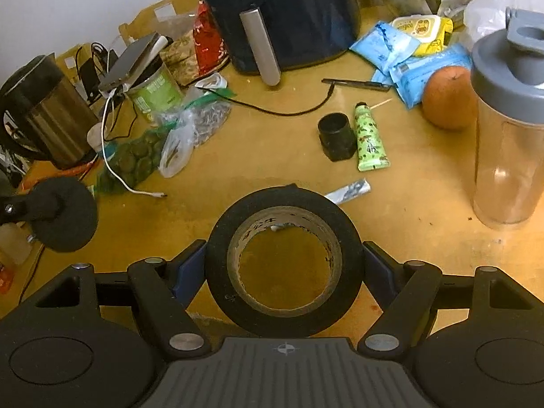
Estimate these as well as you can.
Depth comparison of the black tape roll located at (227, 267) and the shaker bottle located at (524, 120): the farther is the shaker bottle.
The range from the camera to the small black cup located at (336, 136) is 383 mm.
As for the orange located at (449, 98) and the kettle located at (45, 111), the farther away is the kettle.
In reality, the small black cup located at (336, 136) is 41 mm wide.
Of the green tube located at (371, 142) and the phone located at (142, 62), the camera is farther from the phone.
